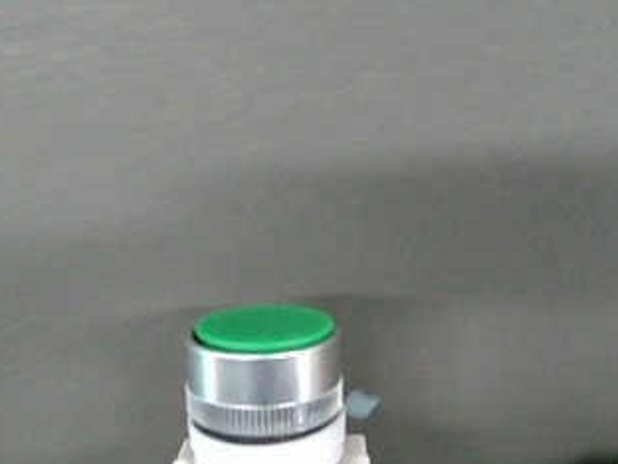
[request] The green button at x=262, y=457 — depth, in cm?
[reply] 12.5 cm
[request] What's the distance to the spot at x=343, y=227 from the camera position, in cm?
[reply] 16.4 cm
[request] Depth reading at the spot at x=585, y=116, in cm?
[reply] 15.9 cm
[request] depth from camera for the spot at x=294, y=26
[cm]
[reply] 15.7 cm
